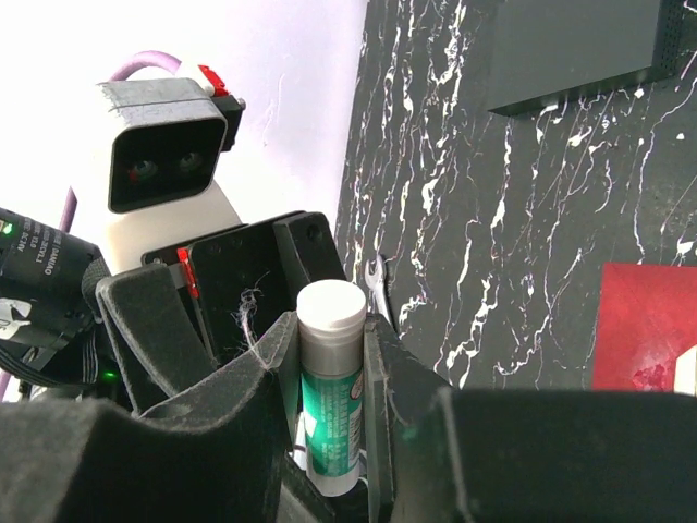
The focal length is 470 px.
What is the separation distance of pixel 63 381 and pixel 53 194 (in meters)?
0.520

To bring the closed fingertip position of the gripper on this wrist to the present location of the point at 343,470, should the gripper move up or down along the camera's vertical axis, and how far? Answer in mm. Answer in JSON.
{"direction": "down", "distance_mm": 53}

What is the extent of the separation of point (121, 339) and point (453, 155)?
0.439 meters

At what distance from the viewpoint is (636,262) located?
32.8cm

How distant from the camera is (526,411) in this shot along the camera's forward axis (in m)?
0.033

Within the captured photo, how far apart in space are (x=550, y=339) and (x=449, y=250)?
6.39 inches

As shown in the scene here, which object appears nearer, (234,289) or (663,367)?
(234,289)

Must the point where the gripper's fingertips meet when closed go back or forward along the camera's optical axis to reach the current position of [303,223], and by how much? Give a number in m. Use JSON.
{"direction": "forward", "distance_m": 0.048}

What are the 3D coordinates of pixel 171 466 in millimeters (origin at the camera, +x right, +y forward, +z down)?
(-17, 45, 20)

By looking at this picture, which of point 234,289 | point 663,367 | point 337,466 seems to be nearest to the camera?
point 337,466

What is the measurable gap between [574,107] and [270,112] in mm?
511

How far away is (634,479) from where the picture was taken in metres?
0.030

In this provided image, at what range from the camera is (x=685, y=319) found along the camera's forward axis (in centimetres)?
29.1

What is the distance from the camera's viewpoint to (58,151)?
25.95 inches

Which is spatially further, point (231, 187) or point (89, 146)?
point (231, 187)

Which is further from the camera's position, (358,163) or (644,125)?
(358,163)

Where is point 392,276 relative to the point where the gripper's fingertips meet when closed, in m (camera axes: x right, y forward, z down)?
(0.064, 0.476, 0.000)

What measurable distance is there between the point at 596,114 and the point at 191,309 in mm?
342

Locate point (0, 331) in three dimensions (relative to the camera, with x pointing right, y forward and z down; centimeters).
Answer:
(-15.3, 20.8, 3.1)

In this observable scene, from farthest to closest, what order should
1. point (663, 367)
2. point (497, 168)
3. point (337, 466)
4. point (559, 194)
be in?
1. point (497, 168)
2. point (559, 194)
3. point (663, 367)
4. point (337, 466)

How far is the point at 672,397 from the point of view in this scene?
0.111 feet

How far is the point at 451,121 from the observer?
1.754 ft

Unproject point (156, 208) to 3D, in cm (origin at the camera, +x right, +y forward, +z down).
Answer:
(-7.7, 19.1, -2.1)

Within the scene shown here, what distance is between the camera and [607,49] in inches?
13.18

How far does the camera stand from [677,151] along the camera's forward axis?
30.8 centimetres

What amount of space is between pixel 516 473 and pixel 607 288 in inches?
14.27

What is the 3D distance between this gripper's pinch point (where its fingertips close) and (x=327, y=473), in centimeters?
5.5
